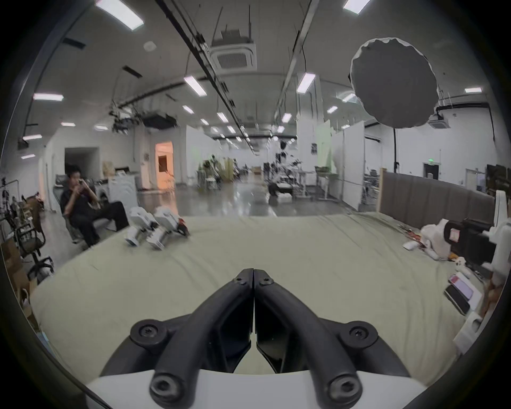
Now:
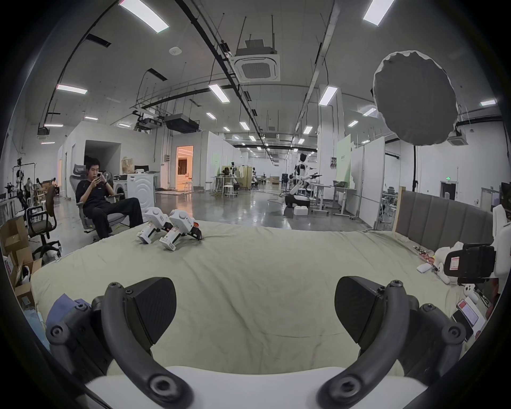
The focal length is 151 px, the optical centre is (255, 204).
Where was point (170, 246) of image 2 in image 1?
[158, 245]
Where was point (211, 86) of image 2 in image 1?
[186, 79]
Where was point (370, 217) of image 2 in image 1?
[354, 200]
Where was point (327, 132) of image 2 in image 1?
[306, 119]
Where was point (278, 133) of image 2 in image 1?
[257, 122]
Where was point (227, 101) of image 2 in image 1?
[204, 93]
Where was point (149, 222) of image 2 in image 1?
[135, 223]
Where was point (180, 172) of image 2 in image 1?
[160, 170]
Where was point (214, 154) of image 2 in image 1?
[194, 149]
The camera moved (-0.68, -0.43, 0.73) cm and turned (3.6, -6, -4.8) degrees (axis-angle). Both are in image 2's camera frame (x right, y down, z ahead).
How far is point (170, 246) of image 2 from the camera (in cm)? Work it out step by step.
In image 1: (158, 245)
Lens distortion: too large to triangulate
Estimated depth: about 60.8 cm
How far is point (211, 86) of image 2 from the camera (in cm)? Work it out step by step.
In image 1: (186, 79)
Lens distortion: too large to triangulate
Estimated depth: about 324.7 cm
